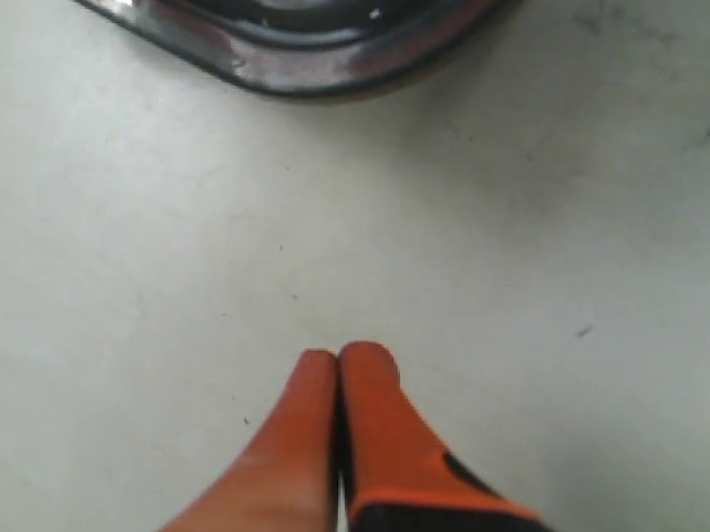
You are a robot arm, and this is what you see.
1. Can you measure the spot at pixel [431, 234] to the spot at pixel [423, 225]? (in cm)
0.3 centimeters
2. The spot at pixel [185, 109] further away than the spot at pixel [423, 225]?
yes
3. Where along the depth axis is the spot at pixel [100, 62], counting from the camera? (in cm)
21.5 centimeters
4. Along the viewing direction, how far away is the spot at pixel [431, 234]? (in cm)
17.3 centimeters
5. Farther one, the spot at pixel [157, 204] or the spot at pixel [405, 206]?
the spot at pixel [157, 204]
6. Does the spot at pixel [44, 432] lie beyond 36 centimeters of the camera?
no
7. In the actual world, the spot at pixel [44, 432] is how far from the spot at pixel [405, 206]? (in cm)
14.1 centimeters
